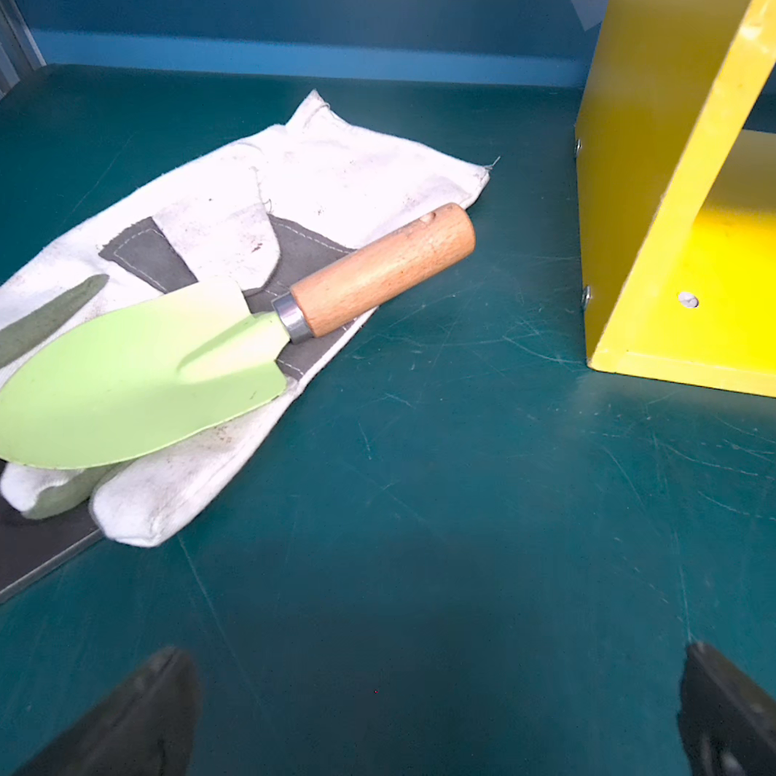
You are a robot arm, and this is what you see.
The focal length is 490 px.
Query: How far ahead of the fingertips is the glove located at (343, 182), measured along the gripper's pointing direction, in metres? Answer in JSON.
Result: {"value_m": 0.225}
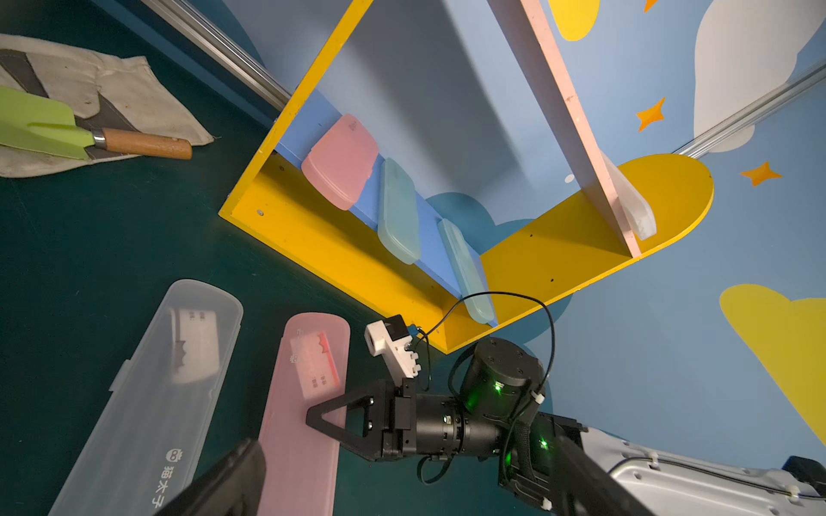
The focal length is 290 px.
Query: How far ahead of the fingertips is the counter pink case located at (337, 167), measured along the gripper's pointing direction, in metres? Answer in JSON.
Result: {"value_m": 0.312}
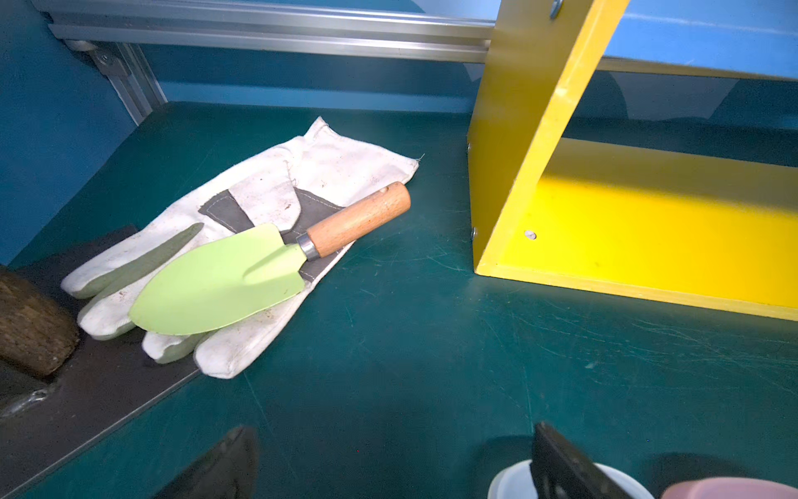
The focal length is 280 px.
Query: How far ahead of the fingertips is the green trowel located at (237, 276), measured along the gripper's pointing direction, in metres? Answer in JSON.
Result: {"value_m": 0.102}
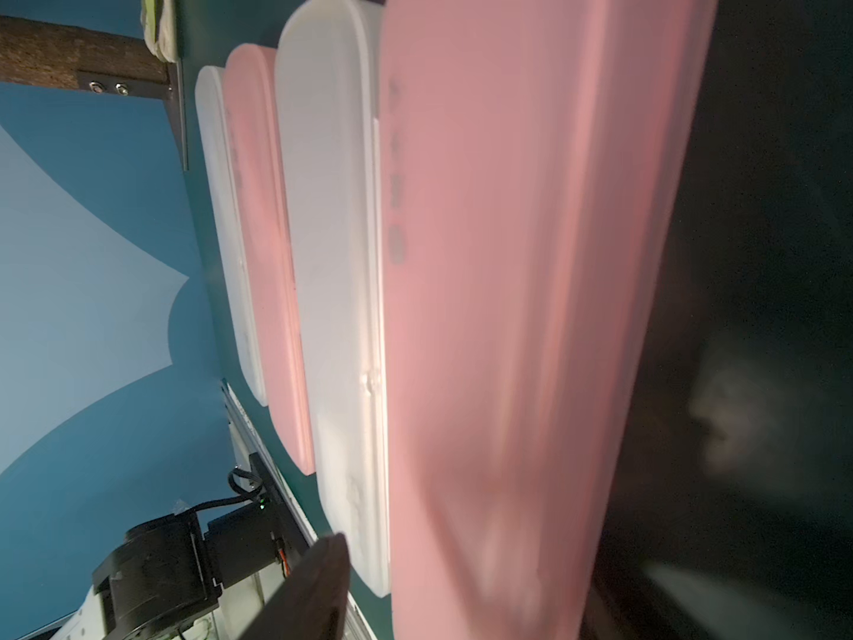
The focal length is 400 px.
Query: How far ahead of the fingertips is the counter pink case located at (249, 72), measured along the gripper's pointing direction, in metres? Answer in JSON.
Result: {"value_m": 0.138}
